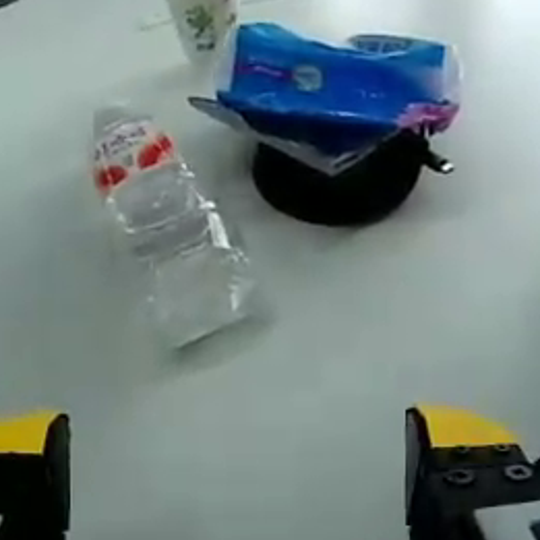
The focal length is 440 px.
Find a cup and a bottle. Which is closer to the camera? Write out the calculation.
Cup: at (203, 1), depth ≈ 34.3 cm
Bottle: at (170, 226), depth ≈ 19.6 cm
Compare the depths: 19.6 < 34.3
Closer: bottle
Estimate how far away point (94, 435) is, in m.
0.173
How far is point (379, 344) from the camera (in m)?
0.186
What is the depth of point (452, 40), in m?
0.390
